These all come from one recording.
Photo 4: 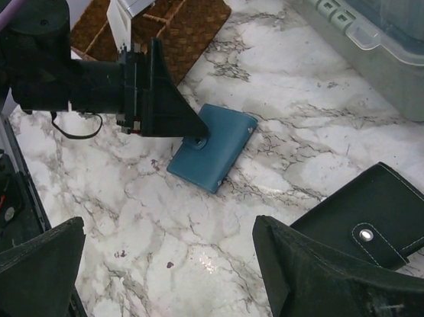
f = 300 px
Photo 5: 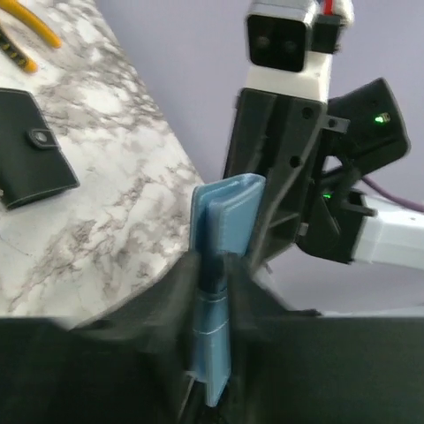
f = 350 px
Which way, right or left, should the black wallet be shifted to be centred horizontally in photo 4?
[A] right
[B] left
[B] left
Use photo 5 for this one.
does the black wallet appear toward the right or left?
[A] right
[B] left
[B] left
